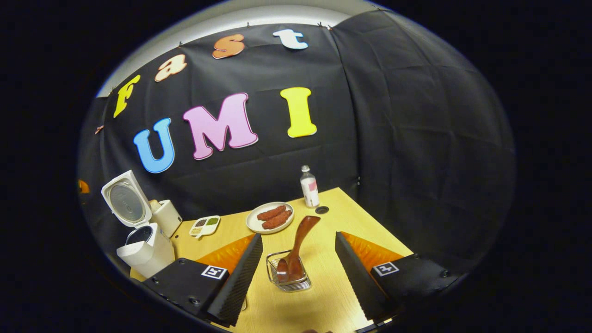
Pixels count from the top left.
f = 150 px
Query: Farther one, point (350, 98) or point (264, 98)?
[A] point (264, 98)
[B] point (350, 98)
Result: B
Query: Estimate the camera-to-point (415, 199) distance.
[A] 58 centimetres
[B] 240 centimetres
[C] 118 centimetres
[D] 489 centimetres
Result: A
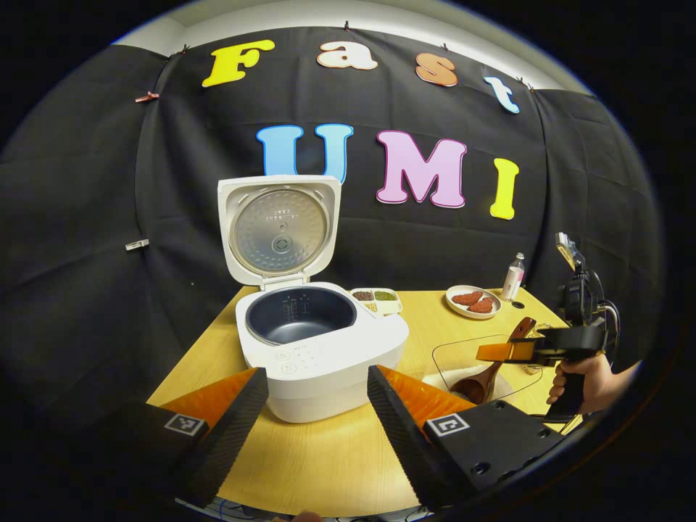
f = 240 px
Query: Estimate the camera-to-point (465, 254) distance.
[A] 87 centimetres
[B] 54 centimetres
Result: A
